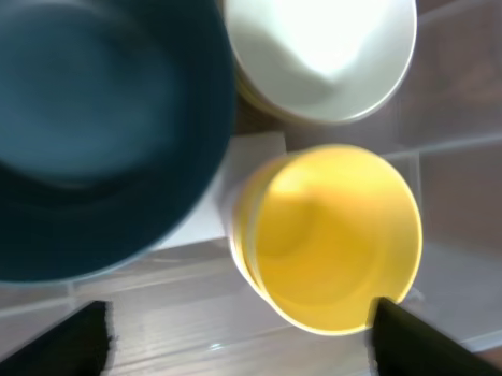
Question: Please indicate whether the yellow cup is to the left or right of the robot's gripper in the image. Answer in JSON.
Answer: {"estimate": "right"}

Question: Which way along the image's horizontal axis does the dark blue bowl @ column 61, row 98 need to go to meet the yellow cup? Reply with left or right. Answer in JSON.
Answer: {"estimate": "right"}

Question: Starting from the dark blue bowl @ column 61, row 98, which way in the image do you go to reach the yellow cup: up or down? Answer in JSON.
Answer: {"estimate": "down"}

